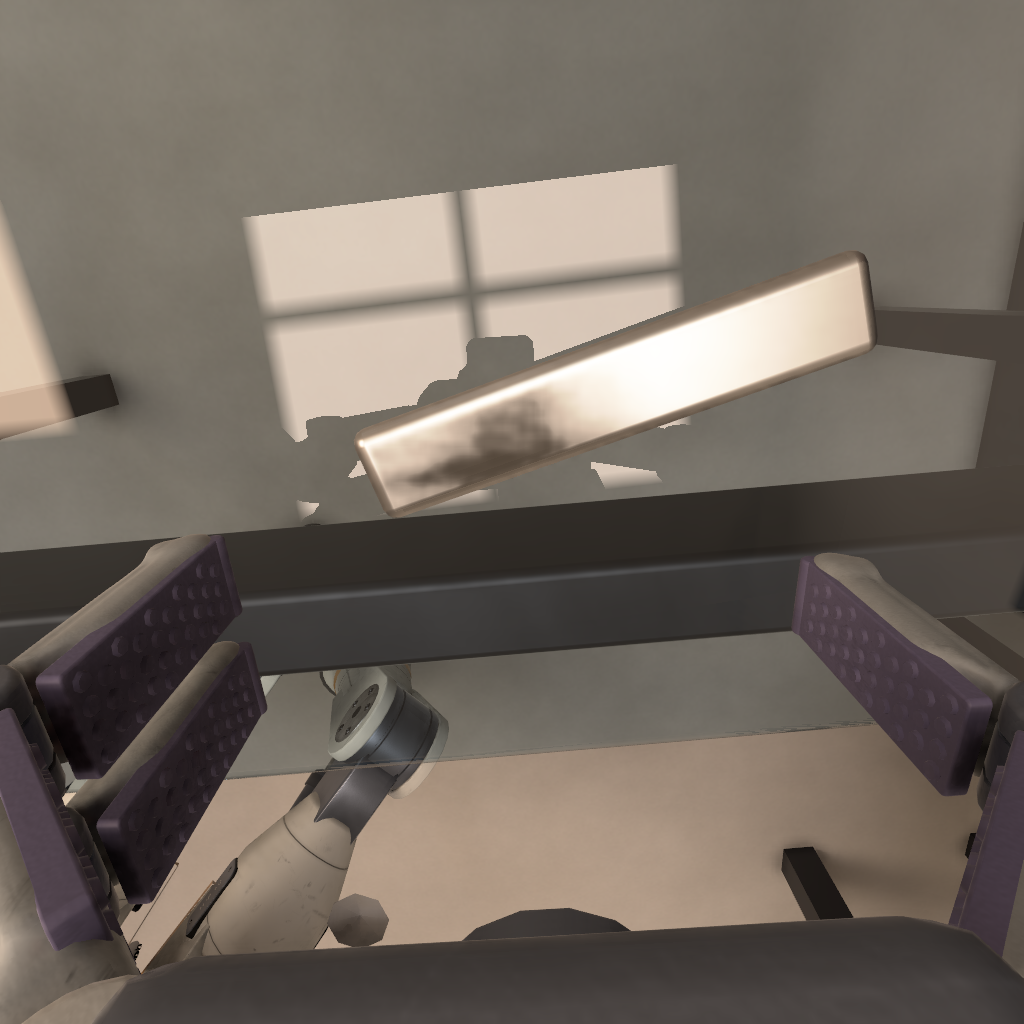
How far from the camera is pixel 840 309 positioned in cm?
13.8

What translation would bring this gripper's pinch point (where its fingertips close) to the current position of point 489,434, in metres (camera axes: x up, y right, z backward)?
(0.040, -0.008, -0.015)

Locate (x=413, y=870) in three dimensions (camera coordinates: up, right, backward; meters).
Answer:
(-0.726, -0.200, -1.202)

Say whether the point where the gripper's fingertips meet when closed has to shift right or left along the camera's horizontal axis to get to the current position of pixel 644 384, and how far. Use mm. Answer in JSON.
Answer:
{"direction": "right", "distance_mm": 30}

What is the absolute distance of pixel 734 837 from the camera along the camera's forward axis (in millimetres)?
1193

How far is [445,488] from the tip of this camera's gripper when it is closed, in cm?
3.9

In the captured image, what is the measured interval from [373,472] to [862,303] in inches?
4.85

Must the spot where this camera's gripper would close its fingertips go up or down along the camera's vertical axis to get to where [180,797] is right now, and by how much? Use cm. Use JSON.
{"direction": "down", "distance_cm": 2.9}

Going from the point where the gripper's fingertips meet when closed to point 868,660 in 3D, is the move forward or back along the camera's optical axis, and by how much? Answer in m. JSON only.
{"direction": "back", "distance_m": 0.026}

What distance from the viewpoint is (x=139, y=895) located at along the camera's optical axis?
3.69 inches

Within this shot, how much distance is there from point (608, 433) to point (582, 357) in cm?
2.0

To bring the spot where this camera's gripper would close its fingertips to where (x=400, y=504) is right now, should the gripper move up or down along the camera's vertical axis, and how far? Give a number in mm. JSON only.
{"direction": "up", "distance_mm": 23}

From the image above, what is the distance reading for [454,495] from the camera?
15.3 centimetres

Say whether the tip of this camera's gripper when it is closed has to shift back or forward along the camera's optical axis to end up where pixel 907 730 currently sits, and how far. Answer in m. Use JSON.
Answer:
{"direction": "back", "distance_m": 0.034}

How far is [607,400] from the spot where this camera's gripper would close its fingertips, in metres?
0.054

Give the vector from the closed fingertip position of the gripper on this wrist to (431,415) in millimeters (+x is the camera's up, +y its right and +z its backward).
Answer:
(45, -22, -14)

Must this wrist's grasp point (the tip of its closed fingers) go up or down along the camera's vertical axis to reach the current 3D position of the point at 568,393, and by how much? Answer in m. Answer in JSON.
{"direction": "up", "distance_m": 0.050}

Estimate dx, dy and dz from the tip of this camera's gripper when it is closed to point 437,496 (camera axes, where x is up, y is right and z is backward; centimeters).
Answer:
(2.5, -2.1, -2.1)

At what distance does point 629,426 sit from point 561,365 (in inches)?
0.89

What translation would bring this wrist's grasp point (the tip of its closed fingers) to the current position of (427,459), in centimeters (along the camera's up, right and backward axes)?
(3.4, -2.3, -1.7)
